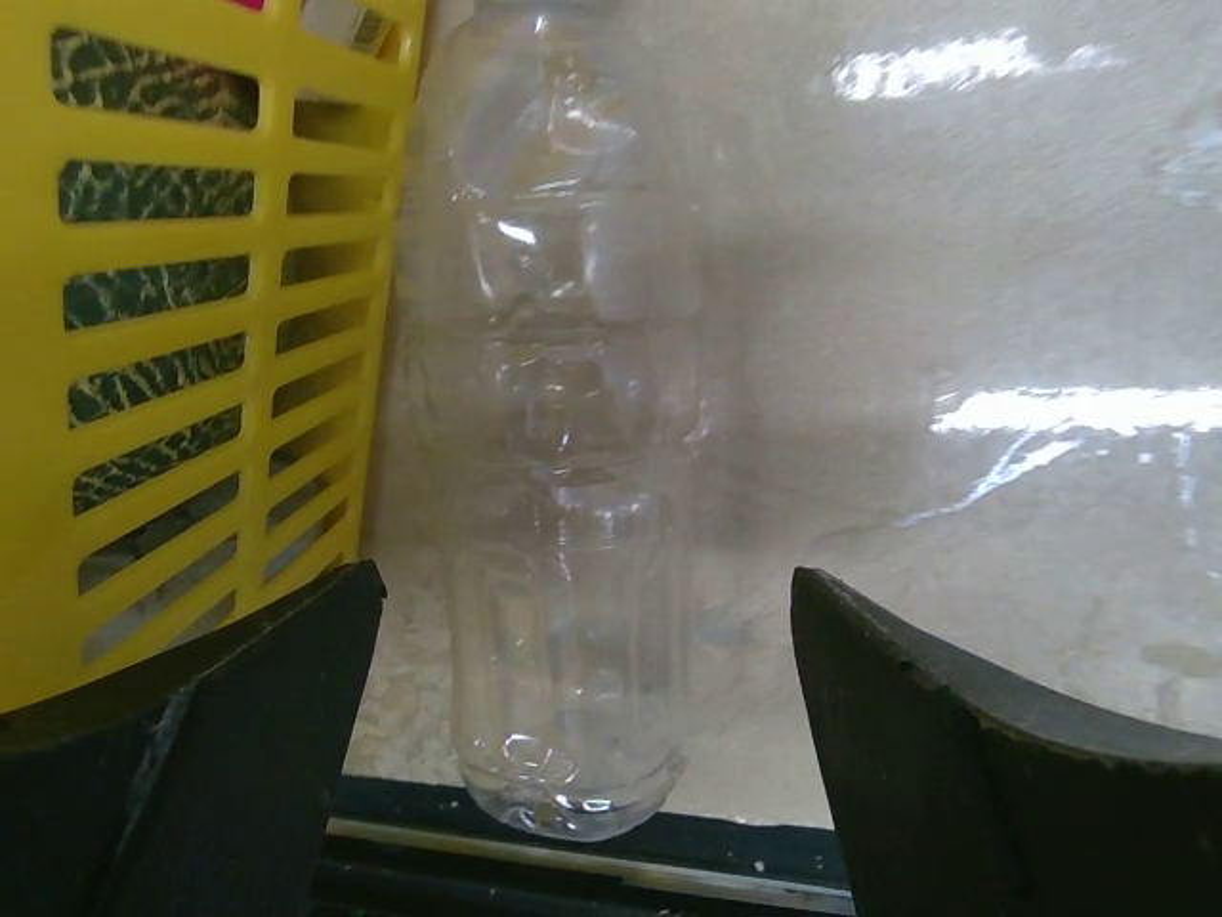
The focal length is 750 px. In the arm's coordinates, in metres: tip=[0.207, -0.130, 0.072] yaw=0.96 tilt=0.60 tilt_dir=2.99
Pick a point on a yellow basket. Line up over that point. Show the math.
Yellow basket: at (325, 151)
Where the gripper would land: (652, 491)
Gap right in the image ≈ -0.057 m
Gap up in the image ≈ 0.082 m
Image right, in the arm's axes = (cos(yaw), sin(yaw)) = (cos(0.96), sin(0.96)) = (0.574, 0.819)
Image up, in the arm's axes = (-sin(yaw), cos(yaw)) = (-0.819, 0.574)
Move = gap right × image right + gap up × image up = -0.057 × (0.574, 0.819) + 0.082 × (-0.819, 0.574) = (-0.100, 0.000) m
Target = tip + move = (0.207, -0.130) + (-0.100, 0.000) = (0.107, -0.130) m
Length of the move = √((-0.100)² + 0.000²) = 0.100 m
Lined up already (within 0.02 m)? 0.100 ≥ 0.02, so no
